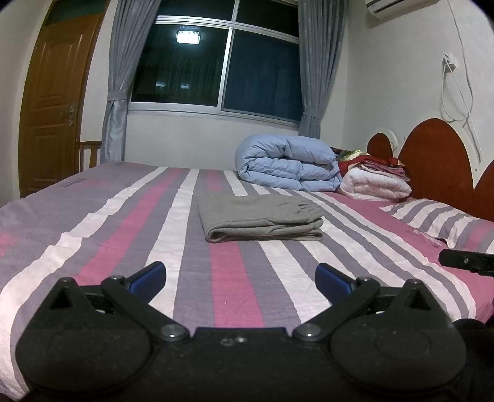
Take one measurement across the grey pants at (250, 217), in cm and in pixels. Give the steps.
Real size ~ 29.4 cm
Edges: (199, 217), (322, 217)
Size in pixels = 322 - 199 = 123 px
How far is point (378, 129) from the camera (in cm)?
152.9
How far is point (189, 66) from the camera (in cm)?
168.6
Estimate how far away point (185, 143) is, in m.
1.807
